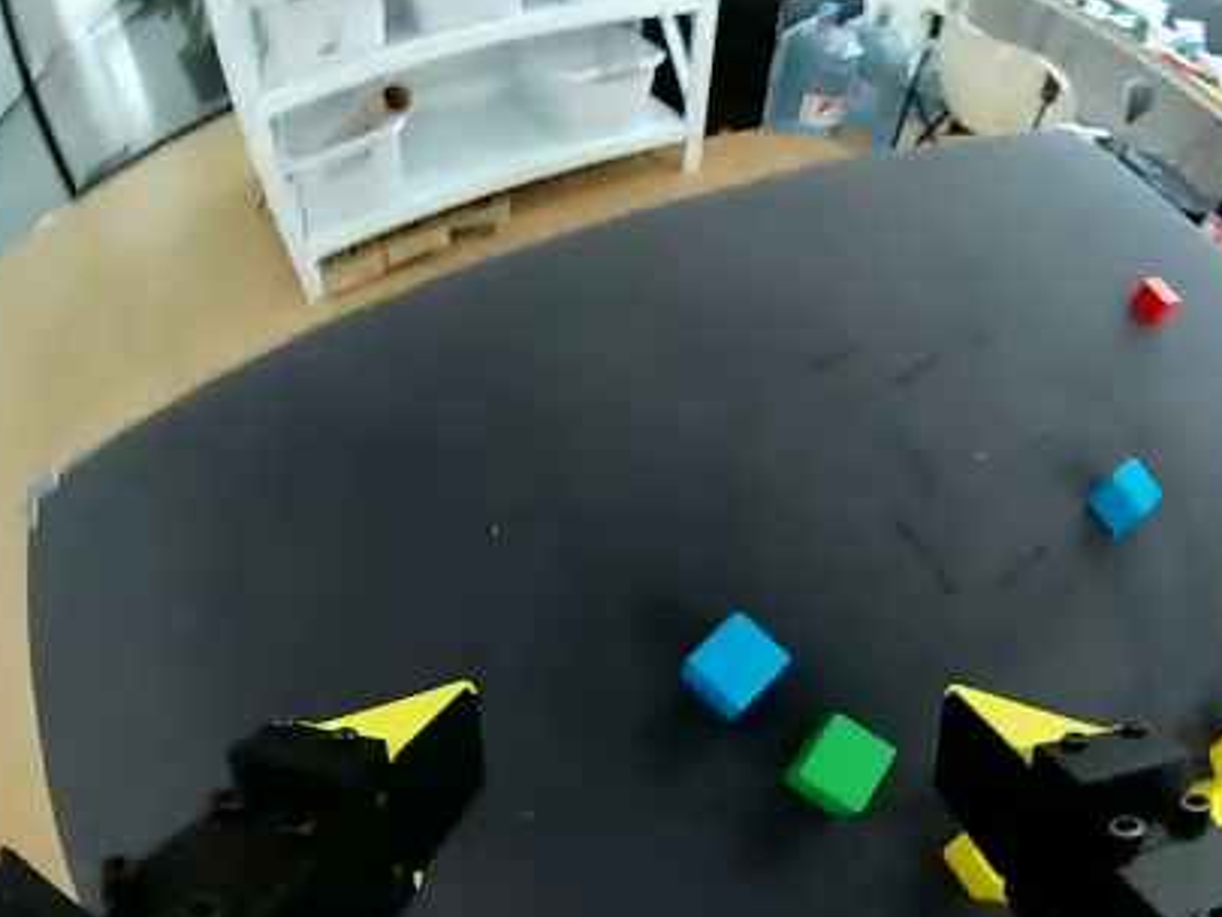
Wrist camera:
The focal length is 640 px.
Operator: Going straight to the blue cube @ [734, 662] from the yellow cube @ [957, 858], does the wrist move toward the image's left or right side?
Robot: left
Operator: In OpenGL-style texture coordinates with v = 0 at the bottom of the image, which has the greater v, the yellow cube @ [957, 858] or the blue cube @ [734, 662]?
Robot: the blue cube
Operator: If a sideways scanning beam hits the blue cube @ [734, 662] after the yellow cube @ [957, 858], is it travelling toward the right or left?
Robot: left
